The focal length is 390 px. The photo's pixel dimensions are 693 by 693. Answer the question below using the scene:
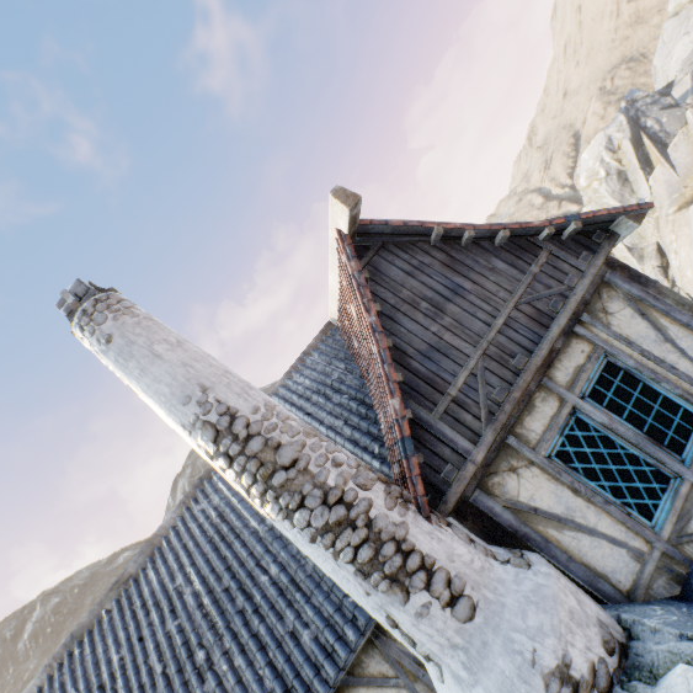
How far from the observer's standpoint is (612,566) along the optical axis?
4203 mm

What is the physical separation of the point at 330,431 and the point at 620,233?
15.8 ft

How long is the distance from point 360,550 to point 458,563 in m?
0.90

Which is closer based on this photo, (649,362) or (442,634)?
(442,634)

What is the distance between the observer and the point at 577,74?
174ft

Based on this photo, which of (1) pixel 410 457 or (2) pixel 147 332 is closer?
(1) pixel 410 457

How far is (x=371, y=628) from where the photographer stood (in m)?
4.14

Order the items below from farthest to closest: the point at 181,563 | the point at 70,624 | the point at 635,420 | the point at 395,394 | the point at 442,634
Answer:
the point at 70,624 > the point at 181,563 > the point at 635,420 > the point at 395,394 > the point at 442,634

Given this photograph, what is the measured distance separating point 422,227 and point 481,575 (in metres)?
3.86

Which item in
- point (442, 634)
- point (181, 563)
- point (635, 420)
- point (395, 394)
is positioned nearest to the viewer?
point (442, 634)

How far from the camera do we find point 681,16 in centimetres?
2932

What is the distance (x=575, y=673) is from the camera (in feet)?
10.3

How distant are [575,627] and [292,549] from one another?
3.22 metres

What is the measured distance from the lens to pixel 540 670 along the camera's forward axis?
312cm

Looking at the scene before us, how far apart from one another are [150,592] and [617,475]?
656 centimetres

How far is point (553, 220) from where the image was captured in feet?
16.7

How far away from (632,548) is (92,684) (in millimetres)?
7127

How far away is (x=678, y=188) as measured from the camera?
79.4ft

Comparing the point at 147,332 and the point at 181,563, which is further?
the point at 181,563

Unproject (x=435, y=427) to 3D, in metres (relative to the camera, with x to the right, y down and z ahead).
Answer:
(0.98, 0.91, 4.41)

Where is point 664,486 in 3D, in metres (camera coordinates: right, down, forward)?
(3.51, 1.56, 4.50)

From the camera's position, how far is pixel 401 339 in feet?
15.7

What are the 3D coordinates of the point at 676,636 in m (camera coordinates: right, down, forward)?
(2.54, 2.24, 3.11)
